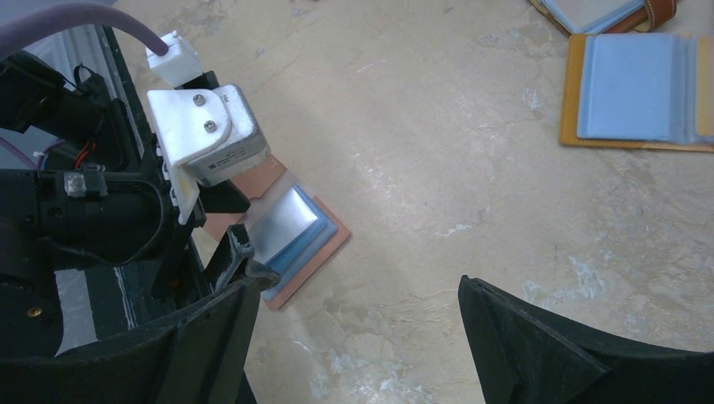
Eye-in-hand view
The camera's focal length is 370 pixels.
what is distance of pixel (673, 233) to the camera 25.8 cm
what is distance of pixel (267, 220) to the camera 36.3 cm
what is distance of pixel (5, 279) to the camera 14.0 cm
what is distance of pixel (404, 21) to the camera 39.9 cm
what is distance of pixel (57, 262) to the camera 19.4 cm
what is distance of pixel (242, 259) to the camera 21.3 cm
